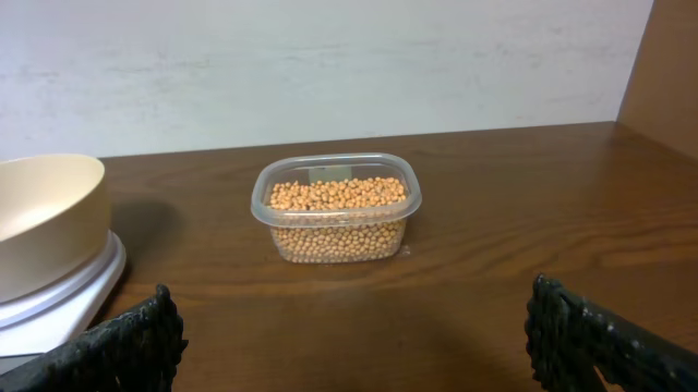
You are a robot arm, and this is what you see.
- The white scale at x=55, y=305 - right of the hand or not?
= no
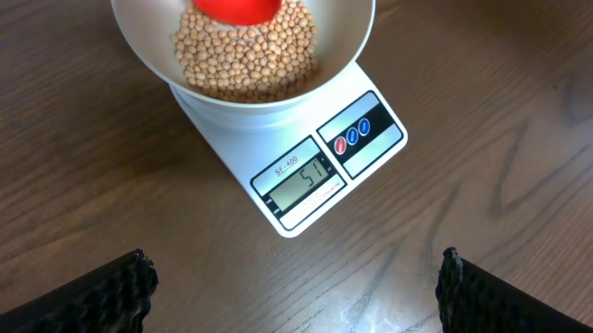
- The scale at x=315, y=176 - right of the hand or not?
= yes
